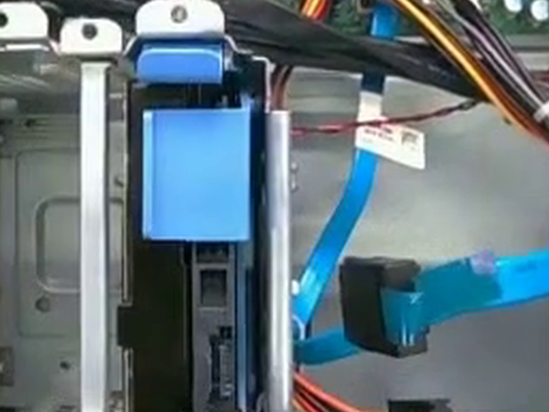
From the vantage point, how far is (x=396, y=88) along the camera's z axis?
0.269 m

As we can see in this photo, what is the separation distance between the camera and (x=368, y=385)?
0.334 m

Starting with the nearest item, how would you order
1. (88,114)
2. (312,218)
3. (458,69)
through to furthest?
1. (88,114)
2. (458,69)
3. (312,218)

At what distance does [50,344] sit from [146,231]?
175mm

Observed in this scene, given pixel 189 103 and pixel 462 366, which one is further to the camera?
pixel 462 366

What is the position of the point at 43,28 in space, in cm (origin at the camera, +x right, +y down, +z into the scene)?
(-4.6, -3.5, 16.3)

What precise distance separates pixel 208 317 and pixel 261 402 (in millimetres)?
23

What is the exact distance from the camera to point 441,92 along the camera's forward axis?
0.269 meters

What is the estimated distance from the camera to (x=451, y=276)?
214 millimetres

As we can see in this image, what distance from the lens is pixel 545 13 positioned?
0.303m

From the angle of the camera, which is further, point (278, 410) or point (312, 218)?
point (312, 218)

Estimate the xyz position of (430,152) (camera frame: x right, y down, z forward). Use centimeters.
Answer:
(5.8, -2.1, 33.0)

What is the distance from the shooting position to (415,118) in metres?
0.265

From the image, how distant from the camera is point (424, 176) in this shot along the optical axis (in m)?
0.330

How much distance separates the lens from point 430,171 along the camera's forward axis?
0.330 meters

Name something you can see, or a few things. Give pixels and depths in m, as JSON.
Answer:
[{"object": "cage rails", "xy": [90, 250], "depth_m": 0.171}, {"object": "disk", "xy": [197, 171], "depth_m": 0.167}]

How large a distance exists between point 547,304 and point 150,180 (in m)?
0.215

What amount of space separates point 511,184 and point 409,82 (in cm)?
8.5
